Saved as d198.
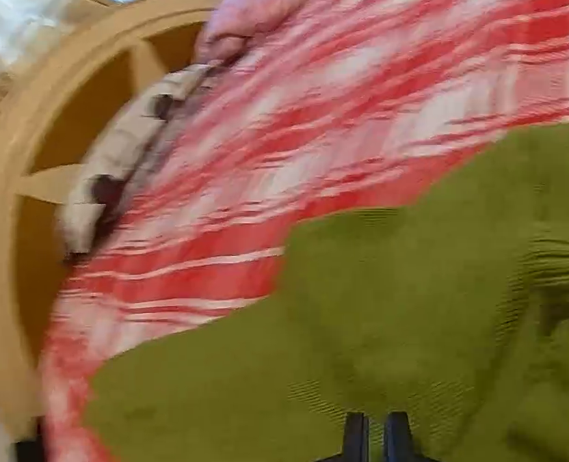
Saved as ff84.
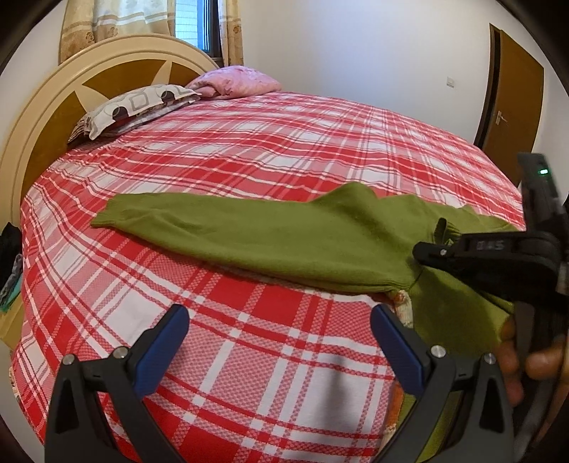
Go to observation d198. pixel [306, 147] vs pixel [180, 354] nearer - pixel [180, 354]
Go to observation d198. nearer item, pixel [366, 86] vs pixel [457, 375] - pixel [457, 375]
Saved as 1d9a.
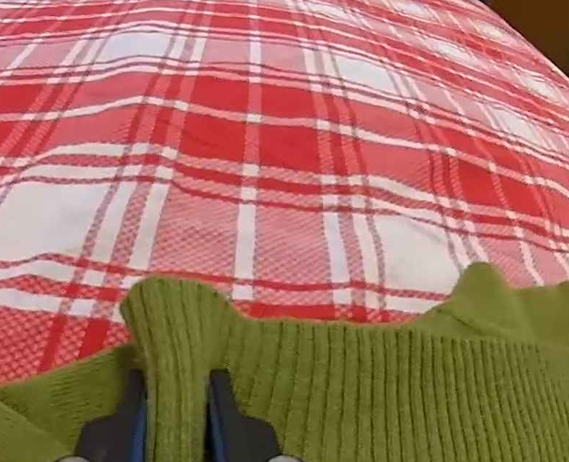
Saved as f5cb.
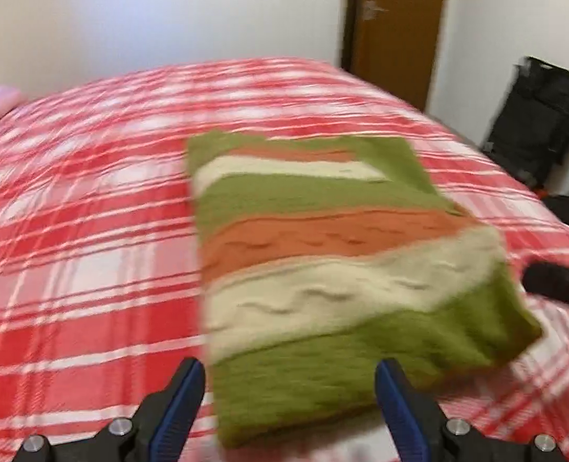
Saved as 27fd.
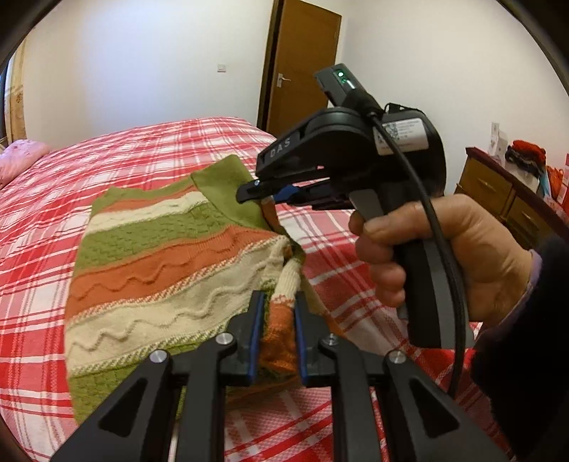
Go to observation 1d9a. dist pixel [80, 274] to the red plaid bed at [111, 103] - 12.0 centimetres
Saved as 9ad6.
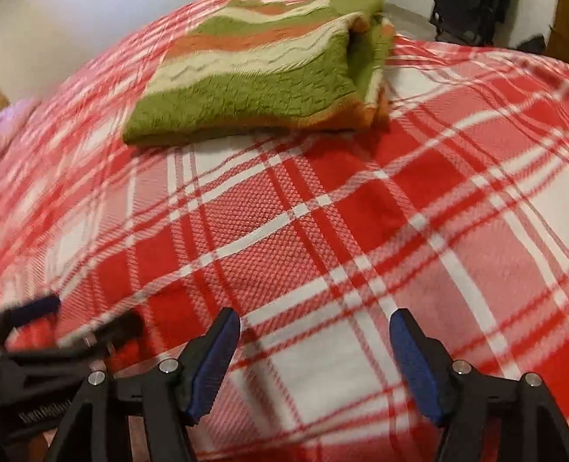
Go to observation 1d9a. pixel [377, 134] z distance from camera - 26.3 centimetres
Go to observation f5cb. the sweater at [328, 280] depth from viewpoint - 16.0 centimetres
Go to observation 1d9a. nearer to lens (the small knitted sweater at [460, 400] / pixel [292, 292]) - the small knitted sweater at [460, 400]
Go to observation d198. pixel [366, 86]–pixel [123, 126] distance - 85.5 centimetres
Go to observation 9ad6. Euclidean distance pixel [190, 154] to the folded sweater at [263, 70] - 9.1 centimetres
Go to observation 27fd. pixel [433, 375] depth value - 13.5 centimetres
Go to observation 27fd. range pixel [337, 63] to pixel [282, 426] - 299.4 centimetres
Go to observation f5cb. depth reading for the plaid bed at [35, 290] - 19.9 centimetres
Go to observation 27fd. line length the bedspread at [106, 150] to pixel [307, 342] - 91.2 centimetres
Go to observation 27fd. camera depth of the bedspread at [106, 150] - 57.6 centimetres
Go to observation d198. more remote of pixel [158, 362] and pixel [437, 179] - pixel [158, 362]
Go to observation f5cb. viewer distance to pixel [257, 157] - 26.2 centimetres
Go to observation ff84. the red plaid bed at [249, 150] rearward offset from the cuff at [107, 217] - 17.3 centimetres
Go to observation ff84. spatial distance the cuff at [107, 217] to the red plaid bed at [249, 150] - 28.9 centimetres
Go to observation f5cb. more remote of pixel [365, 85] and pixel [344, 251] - pixel [365, 85]
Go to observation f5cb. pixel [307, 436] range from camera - 13.3 centimetres
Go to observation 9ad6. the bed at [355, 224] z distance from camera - 14.8 centimetres
